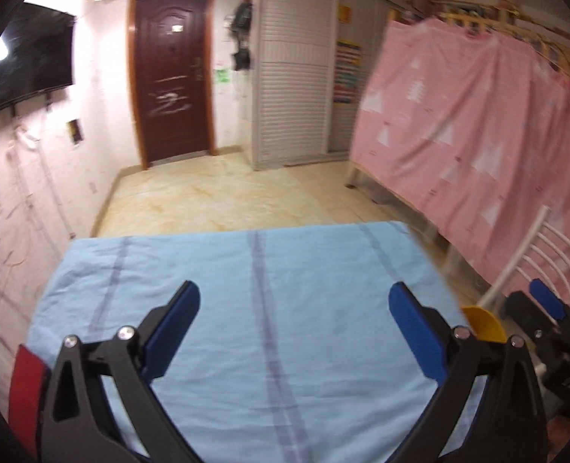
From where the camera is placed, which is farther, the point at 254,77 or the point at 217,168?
the point at 217,168

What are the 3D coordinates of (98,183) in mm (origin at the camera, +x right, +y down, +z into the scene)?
(-1643, -394, 1520)

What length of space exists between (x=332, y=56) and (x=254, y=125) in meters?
1.016

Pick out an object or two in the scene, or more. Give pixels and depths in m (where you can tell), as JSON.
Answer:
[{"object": "yellow trash bin", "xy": [482, 323]}, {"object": "blue tablecloth", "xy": [253, 323], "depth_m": 0.225}]

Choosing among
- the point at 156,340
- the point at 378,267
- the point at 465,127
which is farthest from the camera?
the point at 465,127

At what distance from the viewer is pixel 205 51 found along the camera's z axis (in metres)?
1.748

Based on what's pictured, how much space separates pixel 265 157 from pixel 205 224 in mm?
966

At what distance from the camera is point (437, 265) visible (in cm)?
125.6

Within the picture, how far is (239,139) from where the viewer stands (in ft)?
8.022

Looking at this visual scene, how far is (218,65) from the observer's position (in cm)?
187.6

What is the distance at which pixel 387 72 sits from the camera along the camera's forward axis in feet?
4.213

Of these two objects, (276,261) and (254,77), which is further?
(254,77)

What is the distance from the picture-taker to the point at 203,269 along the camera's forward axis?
0.902ft

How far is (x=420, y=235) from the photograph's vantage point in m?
1.452

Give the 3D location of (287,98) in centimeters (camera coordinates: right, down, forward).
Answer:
(1.6, -119.4, 184.6)

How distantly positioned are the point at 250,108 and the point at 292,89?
0.422 metres

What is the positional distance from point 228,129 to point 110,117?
1391 millimetres

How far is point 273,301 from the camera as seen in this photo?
24.8 centimetres
